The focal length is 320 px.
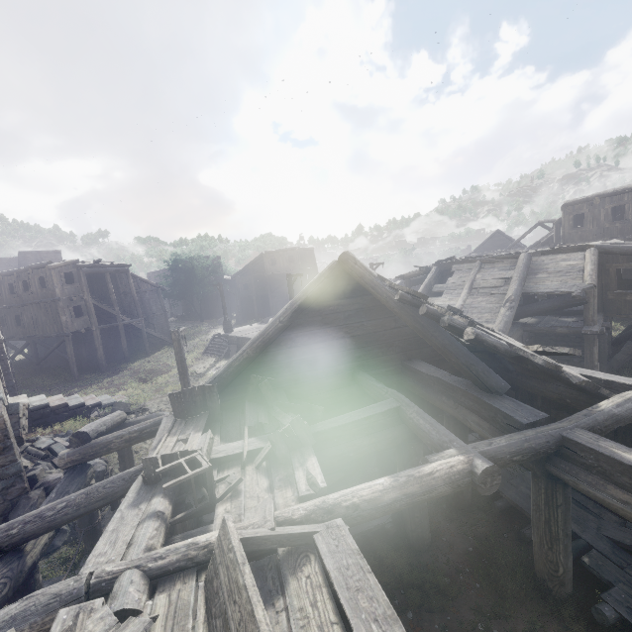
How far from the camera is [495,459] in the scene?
15.0ft

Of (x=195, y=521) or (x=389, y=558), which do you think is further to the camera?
(x=195, y=521)

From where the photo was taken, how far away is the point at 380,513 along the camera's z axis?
4002 mm

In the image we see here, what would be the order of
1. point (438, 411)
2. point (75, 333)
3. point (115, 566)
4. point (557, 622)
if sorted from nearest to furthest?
point (115, 566), point (557, 622), point (438, 411), point (75, 333)

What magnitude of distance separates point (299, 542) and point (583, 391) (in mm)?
6178

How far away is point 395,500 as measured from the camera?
159 inches

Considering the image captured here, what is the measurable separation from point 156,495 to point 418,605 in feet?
17.0

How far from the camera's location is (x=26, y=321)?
2712 centimetres

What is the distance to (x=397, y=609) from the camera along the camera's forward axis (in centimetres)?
586

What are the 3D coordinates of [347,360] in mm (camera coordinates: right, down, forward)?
(864, 1219, 8725)

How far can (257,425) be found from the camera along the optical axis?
6.76 metres

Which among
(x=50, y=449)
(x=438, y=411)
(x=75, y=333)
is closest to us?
(x=438, y=411)

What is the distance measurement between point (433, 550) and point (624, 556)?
3414 millimetres

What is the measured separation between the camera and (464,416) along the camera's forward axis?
6.65 meters

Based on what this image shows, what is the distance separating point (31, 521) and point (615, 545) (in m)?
10.4

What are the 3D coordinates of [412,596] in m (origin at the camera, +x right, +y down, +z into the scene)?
(1.79, 5.21, 5.87)

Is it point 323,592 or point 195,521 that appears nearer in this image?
point 323,592

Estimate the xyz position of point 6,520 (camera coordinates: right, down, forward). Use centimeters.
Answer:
(-843, 558, 863)

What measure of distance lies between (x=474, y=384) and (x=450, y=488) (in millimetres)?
3187

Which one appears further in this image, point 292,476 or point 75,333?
point 75,333

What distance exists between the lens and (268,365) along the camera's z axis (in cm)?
822

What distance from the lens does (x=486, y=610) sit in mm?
5506

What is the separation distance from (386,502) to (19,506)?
10.7 meters
